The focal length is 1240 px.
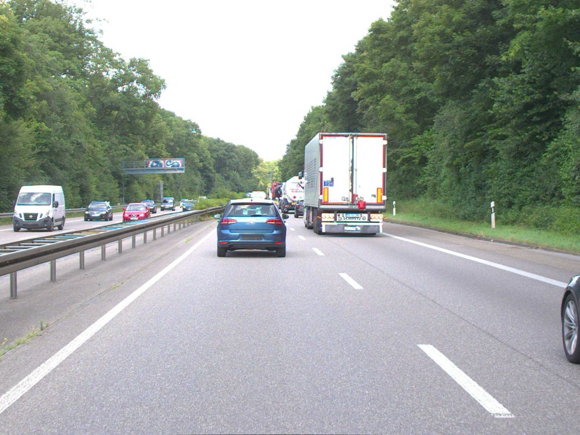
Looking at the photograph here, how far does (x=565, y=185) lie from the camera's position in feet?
157

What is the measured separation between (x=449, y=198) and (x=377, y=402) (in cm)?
6759

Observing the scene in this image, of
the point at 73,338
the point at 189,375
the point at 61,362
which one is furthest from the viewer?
the point at 73,338

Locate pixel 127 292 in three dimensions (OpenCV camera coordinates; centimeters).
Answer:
(-247, 113, 1877)

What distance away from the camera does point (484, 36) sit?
5755 cm

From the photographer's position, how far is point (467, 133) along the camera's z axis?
197 feet

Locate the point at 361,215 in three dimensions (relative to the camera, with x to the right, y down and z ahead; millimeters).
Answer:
(2677, -64, 46794)

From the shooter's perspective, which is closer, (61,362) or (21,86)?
(61,362)

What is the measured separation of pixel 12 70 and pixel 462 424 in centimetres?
6547

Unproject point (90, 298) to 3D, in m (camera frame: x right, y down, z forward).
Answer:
(-2.97, 1.19, 18.40)

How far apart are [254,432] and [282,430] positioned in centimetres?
19

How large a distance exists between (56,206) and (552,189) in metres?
27.5

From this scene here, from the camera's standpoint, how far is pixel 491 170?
63.7 meters

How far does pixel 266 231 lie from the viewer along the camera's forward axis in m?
29.7

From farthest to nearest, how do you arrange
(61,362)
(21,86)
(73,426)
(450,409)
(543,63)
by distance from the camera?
(21,86) → (543,63) → (61,362) → (450,409) → (73,426)

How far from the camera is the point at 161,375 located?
34.2 ft

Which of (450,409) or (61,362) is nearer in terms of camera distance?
(450,409)

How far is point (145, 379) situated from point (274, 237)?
19262mm

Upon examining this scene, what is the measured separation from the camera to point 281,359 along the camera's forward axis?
37.7ft

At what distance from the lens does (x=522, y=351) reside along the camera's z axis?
39.9 feet

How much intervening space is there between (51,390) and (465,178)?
60.7 metres

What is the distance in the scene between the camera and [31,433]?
7972mm

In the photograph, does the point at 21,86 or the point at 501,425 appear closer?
the point at 501,425
